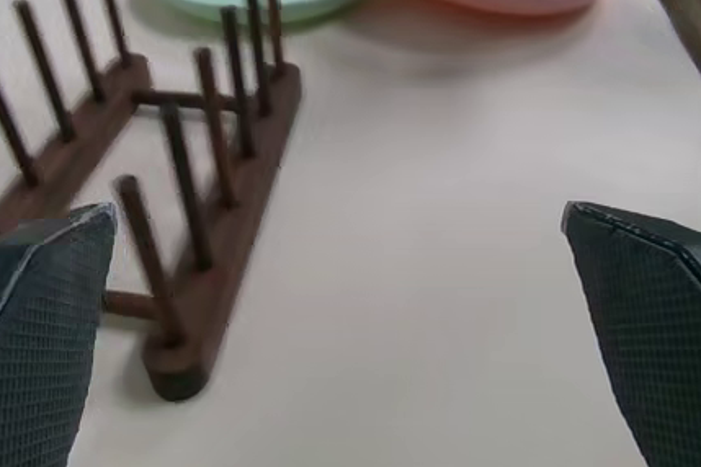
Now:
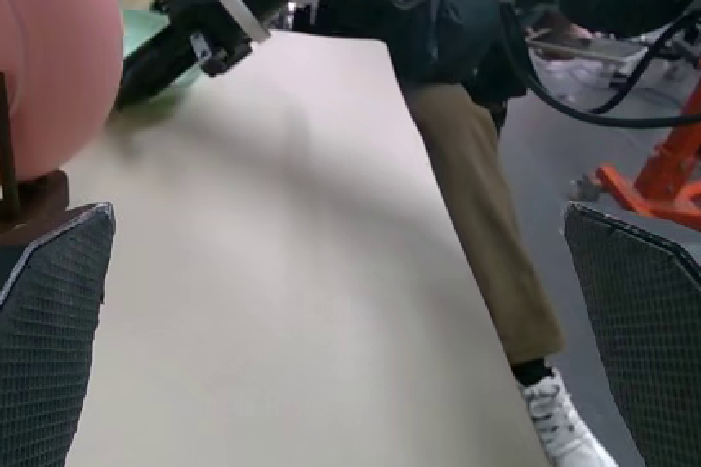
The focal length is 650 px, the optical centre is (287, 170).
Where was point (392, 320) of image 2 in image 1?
[659, 199]
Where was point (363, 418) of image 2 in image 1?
hidden
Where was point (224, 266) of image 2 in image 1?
[466, 154]
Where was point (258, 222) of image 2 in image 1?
[492, 108]
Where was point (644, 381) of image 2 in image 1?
on the gripper
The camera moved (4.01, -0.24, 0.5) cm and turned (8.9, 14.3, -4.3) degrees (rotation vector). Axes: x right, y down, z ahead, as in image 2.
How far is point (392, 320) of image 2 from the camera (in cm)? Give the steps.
Match in image 1: (659, 199)
Lens distortion: small
Corrected for the turn = (659, 199) rotated by (-8.9, -14.3, 4.3) degrees = (466, 314)
Shift in x = 466 - 392 = 74 px
Pixels from centre = 466 - 287 = 179 px
Depth = (focal length × move right - pixels from centre × move ahead) / shift = (650 × 4.01 - 179 × 0.5) / 74 = (2606.5 - 89.5) / 74 = 2517 / 74 = 34.0 cm
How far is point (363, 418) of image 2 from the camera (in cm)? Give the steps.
Match in image 1: hidden, so can't triangulate
Depth ≈ 27.6 cm
